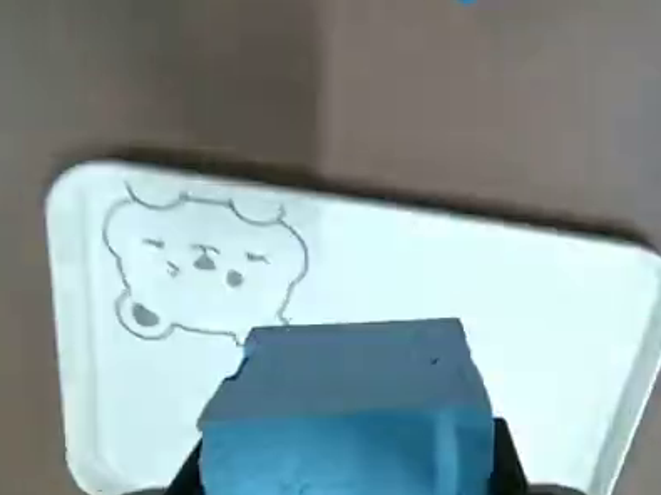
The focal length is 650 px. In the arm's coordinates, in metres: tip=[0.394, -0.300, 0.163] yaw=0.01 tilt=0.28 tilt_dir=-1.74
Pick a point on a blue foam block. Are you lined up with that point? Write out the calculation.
Blue foam block: at (347, 454)
Going straight down, the gripper lands at: (363, 440)
Error right in the image ≈ 0.000 m
Error up in the image ≈ 0.022 m (as if seen from straight overhead; perspective puts the point's pixel below the landing spot)
Image right, in the arm's axes = (cos(yaw), sin(yaw)) = (cos(0.01), sin(0.01)) = (1.000, 0.010)
Image up, in the arm's axes = (-sin(yaw), cos(yaw)) = (-0.010, 1.000)
Move = error right × image right + error up × image up = 0.000 × (1.000, 0.010) + 0.022 × (-0.010, 1.000) = (0.000, 0.022) m
Goal = tip + move = (0.394, -0.300) + (0.000, 0.022) = (0.394, -0.278) m
Distance to move = √(0.000² + 0.022²) = 0.022 m
Lined up (within 0.02 m)? 0.022 ≥ 0.02, so no
